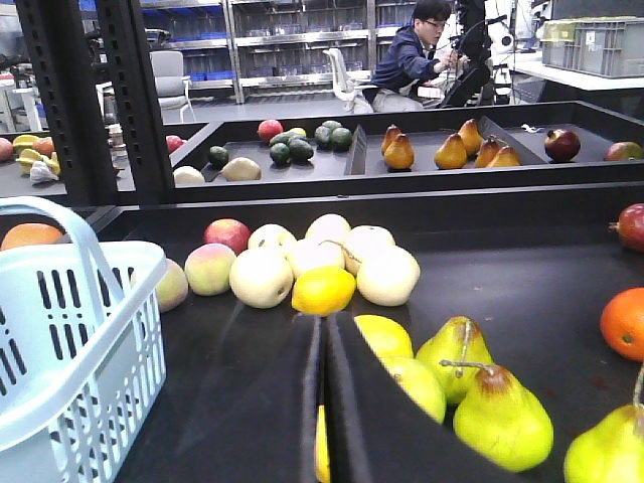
### Tell me how the hand must move, in its own frame, to be at the pears at pixel (x=498, y=417). In centimeters, please. A rough figure will do.
14 centimeters right / 21 centimeters down / 21 centimeters forward

